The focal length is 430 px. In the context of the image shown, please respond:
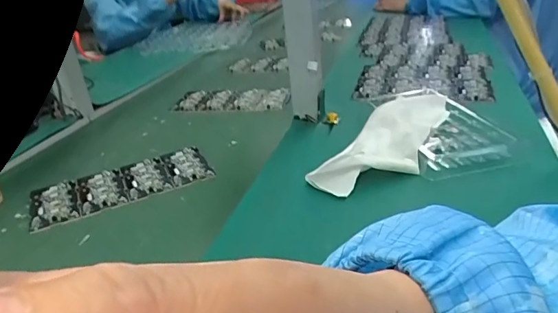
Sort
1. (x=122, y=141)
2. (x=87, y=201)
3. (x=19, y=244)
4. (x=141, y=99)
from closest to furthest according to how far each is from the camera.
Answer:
(x=19, y=244) → (x=87, y=201) → (x=122, y=141) → (x=141, y=99)

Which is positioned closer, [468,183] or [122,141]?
[468,183]

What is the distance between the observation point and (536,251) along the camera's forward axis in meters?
0.209

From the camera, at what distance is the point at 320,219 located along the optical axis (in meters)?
0.489

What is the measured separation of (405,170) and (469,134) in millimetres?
128

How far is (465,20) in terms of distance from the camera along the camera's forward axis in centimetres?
140.5

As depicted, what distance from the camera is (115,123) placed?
2.674 ft

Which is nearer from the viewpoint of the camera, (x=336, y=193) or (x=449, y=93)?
(x=336, y=193)

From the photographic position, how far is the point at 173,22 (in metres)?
1.943

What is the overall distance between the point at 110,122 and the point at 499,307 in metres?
0.805

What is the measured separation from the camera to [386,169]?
19.67 inches

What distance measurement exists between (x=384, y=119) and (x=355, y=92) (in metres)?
0.219

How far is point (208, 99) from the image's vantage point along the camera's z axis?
2.824 feet

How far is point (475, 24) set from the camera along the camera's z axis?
1438 mm

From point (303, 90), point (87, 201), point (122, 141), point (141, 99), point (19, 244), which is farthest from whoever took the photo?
point (141, 99)

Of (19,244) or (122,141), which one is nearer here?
(19,244)

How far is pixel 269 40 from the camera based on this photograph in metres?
1.350

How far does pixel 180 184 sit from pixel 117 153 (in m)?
0.201

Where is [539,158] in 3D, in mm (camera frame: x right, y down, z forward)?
(304, 2, 506)

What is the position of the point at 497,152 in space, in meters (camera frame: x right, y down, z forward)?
(0.260, -0.004, 0.515)

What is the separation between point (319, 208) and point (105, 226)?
239 millimetres

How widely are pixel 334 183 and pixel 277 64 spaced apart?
0.623m

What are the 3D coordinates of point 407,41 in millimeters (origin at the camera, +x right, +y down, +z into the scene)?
(314, -282, 1061)
